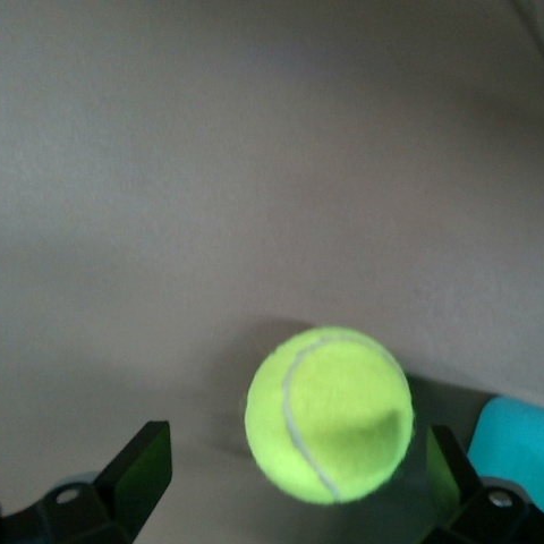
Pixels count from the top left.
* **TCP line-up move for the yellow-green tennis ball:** 10 millimeters to the right and 11 millimeters up
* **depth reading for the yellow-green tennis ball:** 152 millimeters
